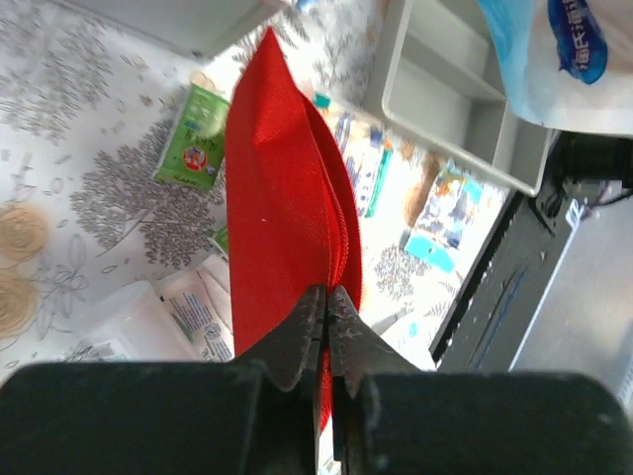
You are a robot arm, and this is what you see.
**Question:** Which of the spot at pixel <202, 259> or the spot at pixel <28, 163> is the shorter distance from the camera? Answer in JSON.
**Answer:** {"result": "spot at pixel <28, 163>"}

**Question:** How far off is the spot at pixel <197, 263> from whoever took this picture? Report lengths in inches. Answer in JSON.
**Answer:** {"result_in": 12}

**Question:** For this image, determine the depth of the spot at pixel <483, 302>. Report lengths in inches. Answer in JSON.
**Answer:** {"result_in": 19}

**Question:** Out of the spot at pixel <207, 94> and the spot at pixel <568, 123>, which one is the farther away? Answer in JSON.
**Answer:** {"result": "spot at pixel <207, 94>"}

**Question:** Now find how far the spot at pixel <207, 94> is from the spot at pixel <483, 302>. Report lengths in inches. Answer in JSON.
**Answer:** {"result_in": 14}

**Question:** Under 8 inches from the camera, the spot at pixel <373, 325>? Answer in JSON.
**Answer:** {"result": false}

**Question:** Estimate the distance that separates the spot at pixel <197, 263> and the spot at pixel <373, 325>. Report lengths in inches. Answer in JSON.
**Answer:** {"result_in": 7}

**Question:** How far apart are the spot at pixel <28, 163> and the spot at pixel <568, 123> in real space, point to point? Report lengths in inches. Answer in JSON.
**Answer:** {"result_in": 10}

